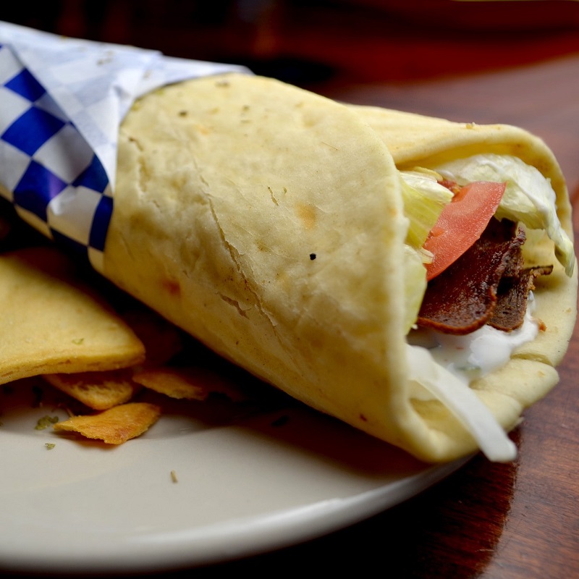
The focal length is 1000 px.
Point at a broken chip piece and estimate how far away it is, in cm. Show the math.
Pixel: (187, 383)
Edge pixels: (134, 376), (245, 395)
Size in the image = sqrt((245 - 134)^2 + (395 - 376)^2) = 113 px
Actual size ≈ 3.4 cm
Distance = focal length * actual size / size in the image = 1000 * 3.4 / 113 = 30.1 cm
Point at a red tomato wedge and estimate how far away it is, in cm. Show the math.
Pixel: (462, 224)
Edge pixels: (426, 278), (493, 182)
Size in the image = sqrt((493 - 426)^2 + (278 - 182)^2) = 117 px
Actual size ≈ 3.2 cm
Distance = focal length * actual size / size in the image = 1000 * 3.2 / 117 = 27.4 cm
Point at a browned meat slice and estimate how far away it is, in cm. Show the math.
Pixel: (478, 284)
Edge pixels: (434, 328), (524, 233)
Size in the image = sqrt((524 - 434)^2 + (328 - 233)^2) = 131 px
Actual size ≈ 3.6 cm
Distance = focal length * actual size / size in the image = 1000 * 3.6 / 131 = 27.5 cm
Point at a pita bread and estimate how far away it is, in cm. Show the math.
Pixel: (307, 247)
Edge pixels: (122, 124), (535, 399)
Size in the image = sqrt((535 - 122)^2 + (399 - 124)^2) = 496 px
Actual size ≈ 14.0 cm
Distance = focal length * actual size / size in the image = 1000 * 14.0 / 496 = 28.2 cm
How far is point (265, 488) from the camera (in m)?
0.251
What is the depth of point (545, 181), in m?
0.310
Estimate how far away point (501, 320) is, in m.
0.280
